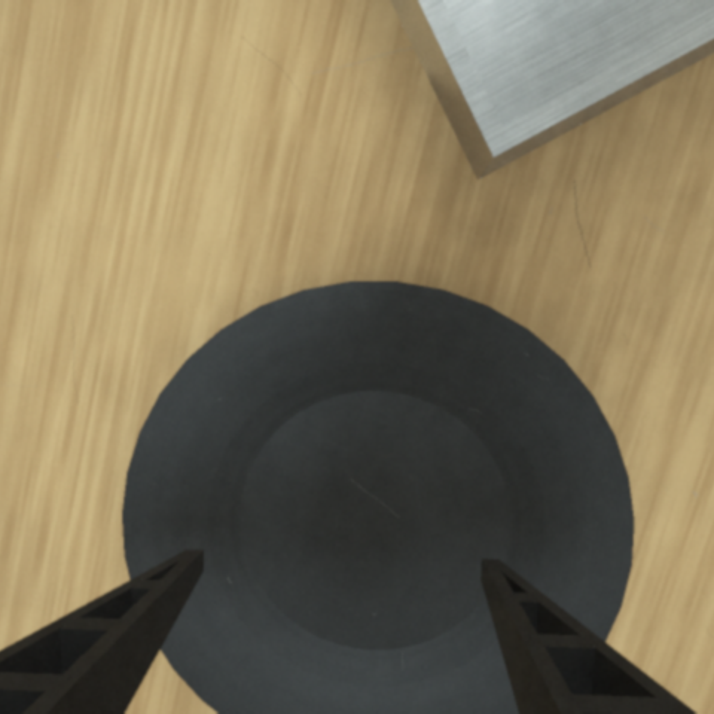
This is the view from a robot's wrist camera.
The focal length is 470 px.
Q: Measure how far the plate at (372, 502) is from the gripper's fingertips. No need to be exact.
A: It measures 4 cm.
Q: Measure how far the surface at (710, 244) is from the gripper's fingertips. No need to be exact.
A: It measures 16 cm.
